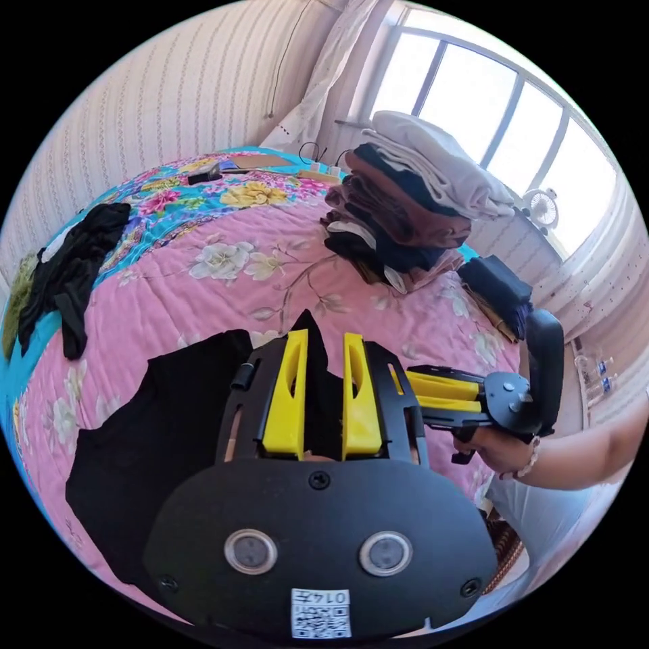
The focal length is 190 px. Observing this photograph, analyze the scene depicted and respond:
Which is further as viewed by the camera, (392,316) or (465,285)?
(465,285)

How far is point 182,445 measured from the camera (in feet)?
0.582

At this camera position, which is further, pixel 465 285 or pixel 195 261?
pixel 465 285

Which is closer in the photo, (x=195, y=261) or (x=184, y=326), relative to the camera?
(x=184, y=326)

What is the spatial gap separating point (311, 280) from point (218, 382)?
0.844 ft

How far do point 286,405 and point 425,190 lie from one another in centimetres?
40.6

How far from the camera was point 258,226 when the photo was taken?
44.7 cm

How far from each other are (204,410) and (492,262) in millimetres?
923

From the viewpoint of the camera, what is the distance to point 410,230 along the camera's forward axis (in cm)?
33.4

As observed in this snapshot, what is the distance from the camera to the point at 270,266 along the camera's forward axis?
0.373 m

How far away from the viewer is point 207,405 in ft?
0.691

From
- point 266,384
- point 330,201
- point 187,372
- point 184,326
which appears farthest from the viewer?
point 330,201

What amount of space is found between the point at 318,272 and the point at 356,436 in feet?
1.228

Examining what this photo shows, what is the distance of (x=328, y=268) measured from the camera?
0.413 meters

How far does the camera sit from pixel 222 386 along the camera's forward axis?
0.745 ft

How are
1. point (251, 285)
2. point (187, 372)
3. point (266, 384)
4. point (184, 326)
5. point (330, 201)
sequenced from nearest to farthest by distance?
point (266, 384) < point (187, 372) < point (184, 326) < point (251, 285) < point (330, 201)

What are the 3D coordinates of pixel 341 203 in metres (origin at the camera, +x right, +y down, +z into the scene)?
(0.038, -0.348, 0.451)

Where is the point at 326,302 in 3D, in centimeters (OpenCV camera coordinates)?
(-0.2, -5.5, 36.3)

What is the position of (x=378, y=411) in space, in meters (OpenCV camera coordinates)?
(0.021, 0.033, 0.073)

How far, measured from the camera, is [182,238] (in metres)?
0.379

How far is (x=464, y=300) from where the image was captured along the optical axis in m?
0.498

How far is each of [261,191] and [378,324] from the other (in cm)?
67.8

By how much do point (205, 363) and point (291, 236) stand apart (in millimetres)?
361
